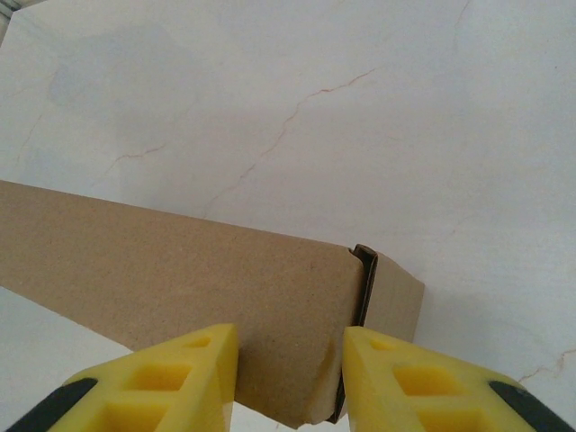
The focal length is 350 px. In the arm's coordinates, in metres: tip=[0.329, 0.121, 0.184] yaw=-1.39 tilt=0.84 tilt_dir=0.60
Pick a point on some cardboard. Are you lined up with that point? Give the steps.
Cardboard: at (142, 276)
Going straight down, the gripper lands at: (298, 341)
Error right in the picture ≈ -0.064 m
Error up in the picture ≈ 0.020 m
Picture right, in the arm's axes = (cos(yaw), sin(yaw)) = (cos(-1.39), sin(-1.39)) = (0.180, -0.984)
Picture up, in the arm's axes = (-sin(yaw), cos(yaw)) = (0.984, 0.180)
Move = error right × picture right + error up × picture up = -0.064 × (0.180, -0.984) + 0.020 × (0.984, 0.180) = (0.008, 0.067) m
Goal = tip + move = (0.329, 0.121) + (0.008, 0.067) = (0.337, 0.188) m
Length of the move = √(0.008² + 0.067²) = 0.067 m
Lined up (within 0.02 m)? 0.067 ≥ 0.02, so no
